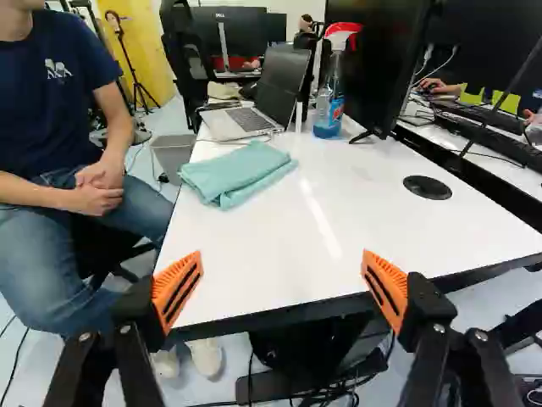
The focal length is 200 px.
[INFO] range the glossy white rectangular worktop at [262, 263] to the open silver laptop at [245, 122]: 57 centimeters
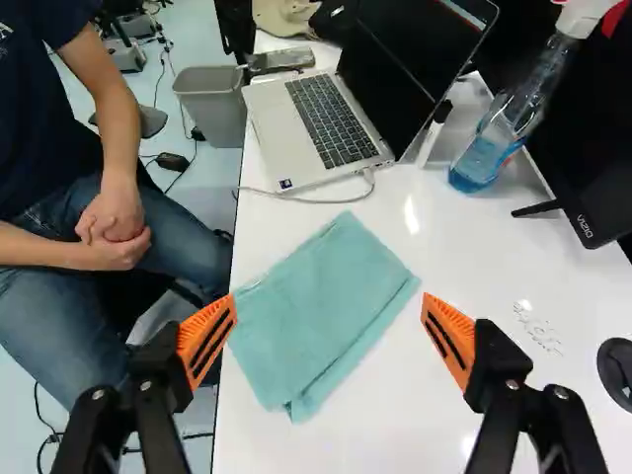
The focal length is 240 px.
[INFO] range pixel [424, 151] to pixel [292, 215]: 25 centimeters
